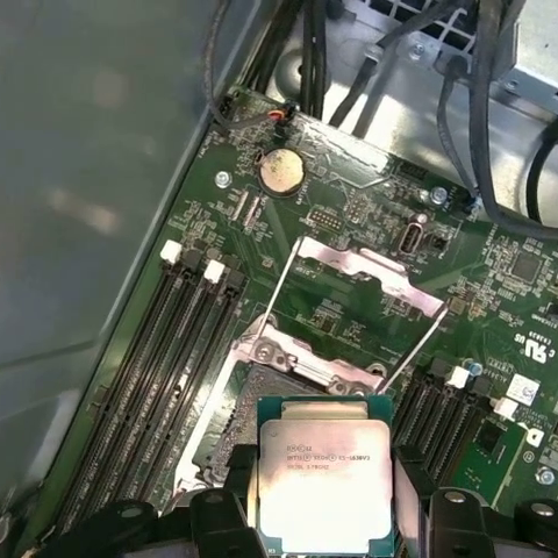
the coin battery breadth ... 2.2 centimetres
the coin battery at pixel (281, 171) to the cpu cover at pixel (367, 265) dist ... 5.8 centimetres
the cpu cover distance from viewpoint ... 21.3 centimetres
